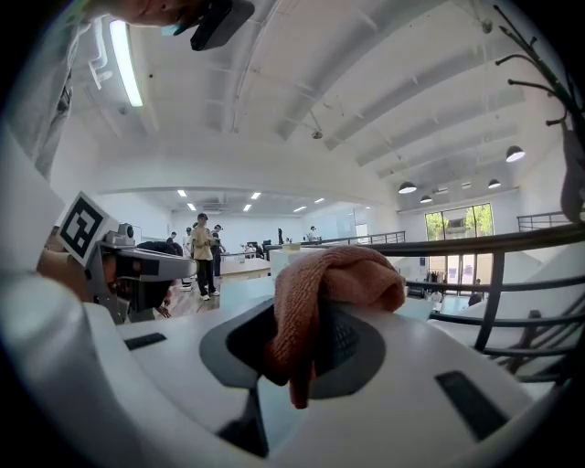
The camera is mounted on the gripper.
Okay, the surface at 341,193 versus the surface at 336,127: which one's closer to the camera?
surface at 336,127
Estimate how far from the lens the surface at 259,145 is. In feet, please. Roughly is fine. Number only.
10
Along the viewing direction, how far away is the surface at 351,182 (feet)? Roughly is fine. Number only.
14
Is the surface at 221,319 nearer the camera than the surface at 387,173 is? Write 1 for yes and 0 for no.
1
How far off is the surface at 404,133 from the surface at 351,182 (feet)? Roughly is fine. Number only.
7
